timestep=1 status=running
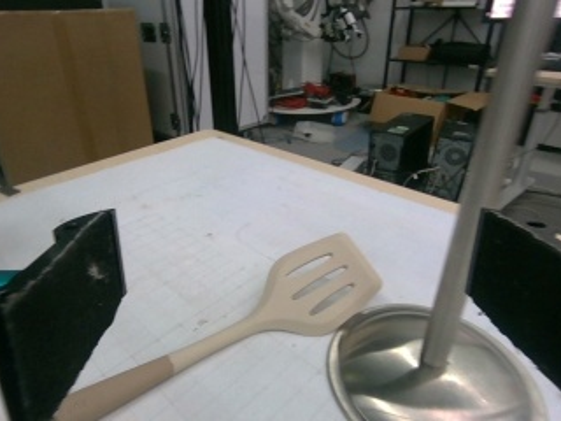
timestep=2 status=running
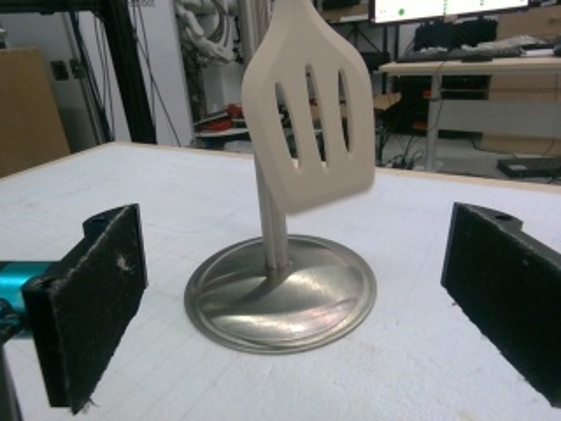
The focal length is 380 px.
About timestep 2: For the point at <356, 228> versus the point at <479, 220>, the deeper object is the point at <356, 228>.
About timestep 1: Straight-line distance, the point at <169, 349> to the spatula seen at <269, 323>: 86 millimeters.
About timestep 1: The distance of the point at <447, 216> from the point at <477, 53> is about 2601 millimeters.
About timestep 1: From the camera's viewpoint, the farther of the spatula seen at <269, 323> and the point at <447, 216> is the point at <447, 216>.
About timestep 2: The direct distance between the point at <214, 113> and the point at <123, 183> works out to 2759 millimeters.
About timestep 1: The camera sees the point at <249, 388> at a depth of 279 millimeters.
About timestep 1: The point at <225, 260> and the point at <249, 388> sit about 163 millimeters from each other.
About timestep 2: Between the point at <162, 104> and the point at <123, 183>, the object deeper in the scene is the point at <162, 104>.
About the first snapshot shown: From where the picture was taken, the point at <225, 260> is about 418 millimeters away.
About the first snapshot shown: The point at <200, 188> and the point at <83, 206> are 171 millimeters apart.
